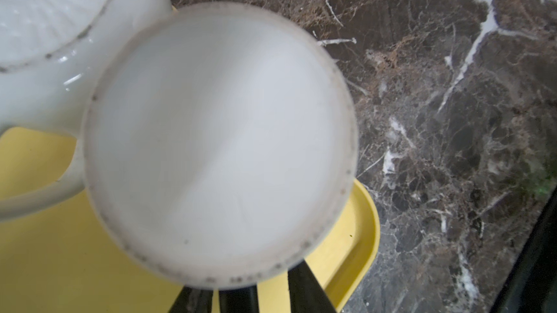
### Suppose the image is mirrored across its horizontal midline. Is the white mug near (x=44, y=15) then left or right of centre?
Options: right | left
left

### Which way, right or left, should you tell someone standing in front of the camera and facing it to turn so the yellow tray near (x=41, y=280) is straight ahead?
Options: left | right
right

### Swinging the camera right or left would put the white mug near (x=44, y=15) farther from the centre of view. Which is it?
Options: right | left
right

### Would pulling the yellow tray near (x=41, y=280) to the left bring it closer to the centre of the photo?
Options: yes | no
no

